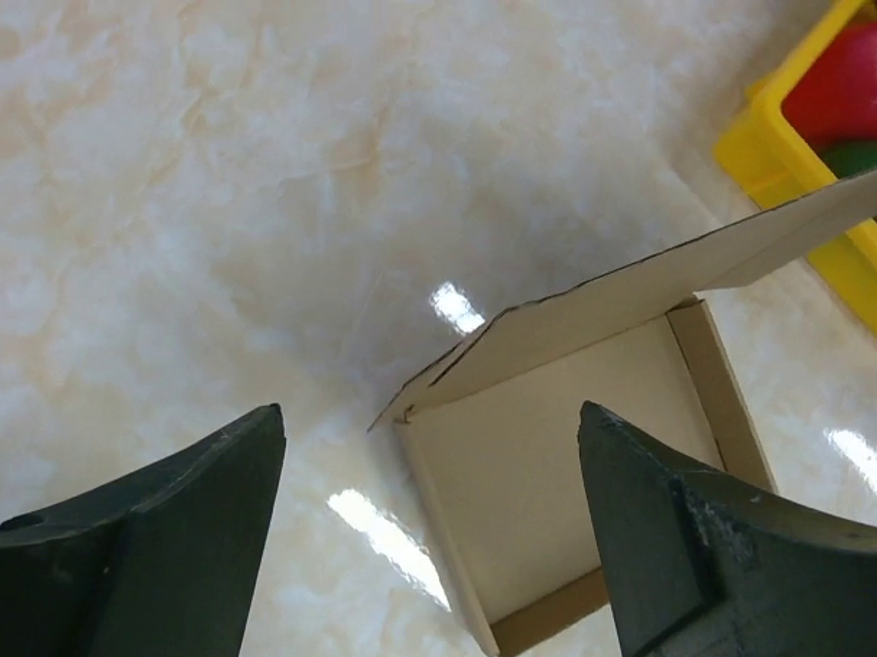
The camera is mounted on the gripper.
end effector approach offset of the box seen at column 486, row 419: 10.0 centimetres
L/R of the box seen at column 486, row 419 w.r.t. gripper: right
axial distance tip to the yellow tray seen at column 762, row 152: 24.8 centimetres
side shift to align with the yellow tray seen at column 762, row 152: right: 21.4 centimetres
